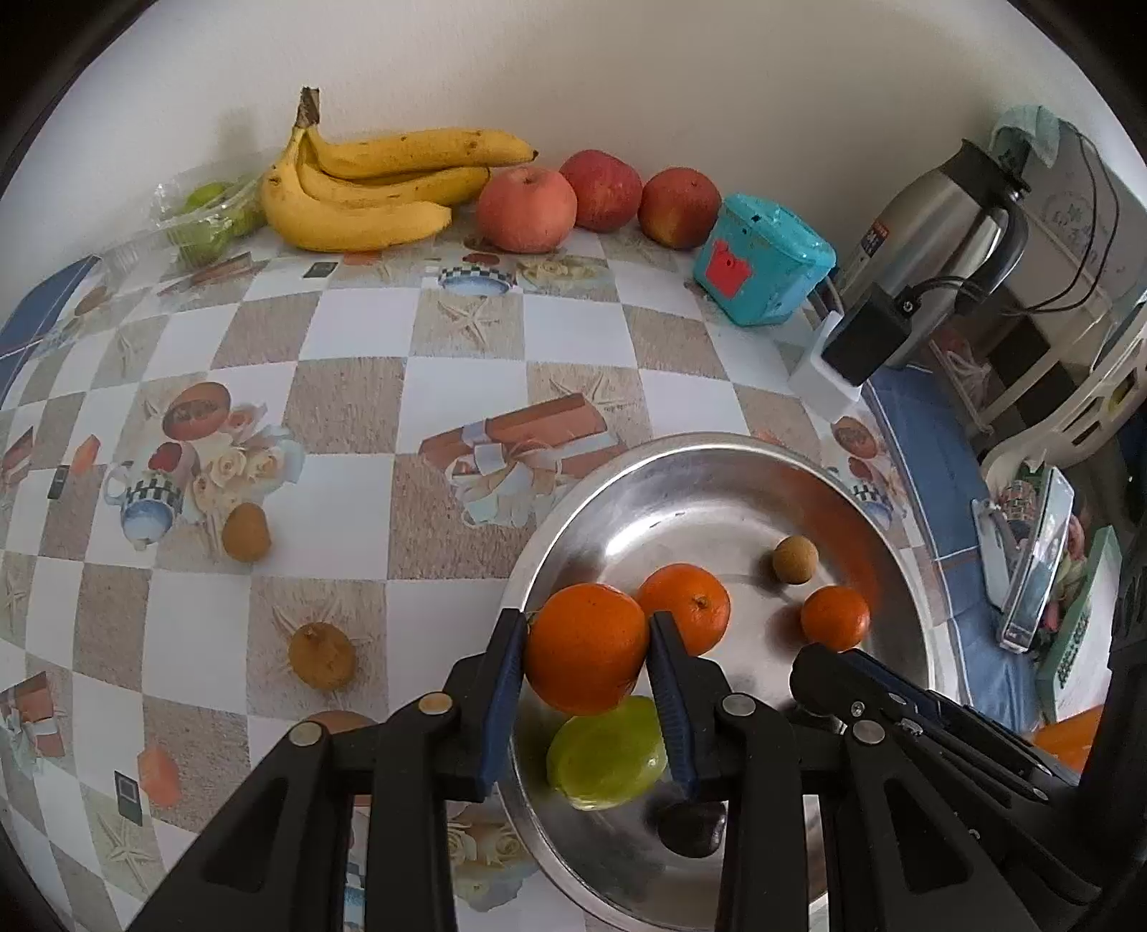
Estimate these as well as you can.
how wide the orange at pixel x=587, y=642 is?
Options: 0.016 meters | 0.030 meters
Answer:
0.030 meters
Tell which is farther away: the steel bowl or the tangerine at pixel x=834, y=616.
Options: the steel bowl | the tangerine
Answer:
the steel bowl
How far apart are the brown round fruit at pixel x=794, y=558 and the orange at pixel x=587, y=642 in real space, point to point?
Options: 0.147 meters | 0.088 meters | 0.243 meters
Answer:
0.147 meters
Next: the green fruit at pixel x=607, y=758 or the orange at pixel x=587, y=642, which is closer to the camera?
Options: the green fruit | the orange
Answer:
the orange
